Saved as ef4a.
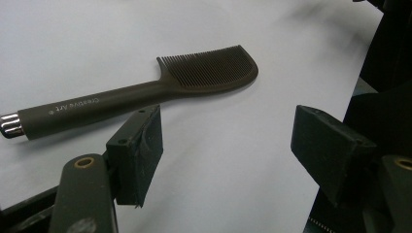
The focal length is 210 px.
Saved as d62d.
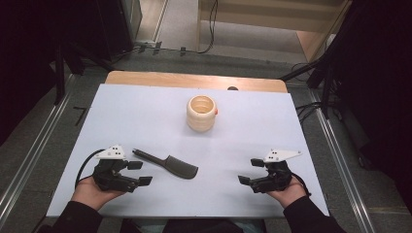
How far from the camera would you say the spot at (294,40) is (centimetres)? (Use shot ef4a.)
roughly 29.2 centimeters

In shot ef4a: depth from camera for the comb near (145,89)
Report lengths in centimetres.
roughly 16.4 centimeters

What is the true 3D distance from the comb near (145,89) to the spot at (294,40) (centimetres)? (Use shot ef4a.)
roughly 22.9 centimeters

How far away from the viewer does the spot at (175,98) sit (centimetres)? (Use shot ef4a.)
roughly 17.8 centimeters

